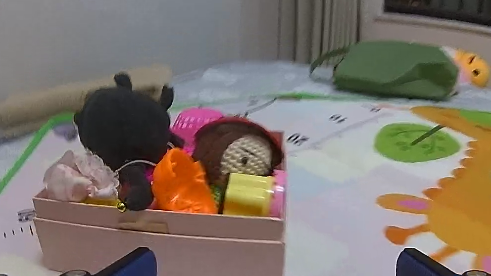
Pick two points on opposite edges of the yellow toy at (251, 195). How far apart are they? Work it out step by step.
Actual size ~ 3.3 cm
Edge pixels: (225, 193), (273, 198)
Size in the image = sqrt((273 - 225)**2 + (198 - 193)**2) = 48 px
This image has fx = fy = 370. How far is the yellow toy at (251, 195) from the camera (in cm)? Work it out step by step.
Depth = focal length * actual size / size in the image = 370 * 3.3 / 48 = 25.4 cm
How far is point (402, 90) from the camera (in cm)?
89.4
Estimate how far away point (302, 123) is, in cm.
62.1
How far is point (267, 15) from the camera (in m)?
2.083
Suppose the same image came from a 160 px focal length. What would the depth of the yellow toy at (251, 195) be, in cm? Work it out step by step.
Depth = focal length * actual size / size in the image = 160 * 3.3 / 48 = 11.0 cm
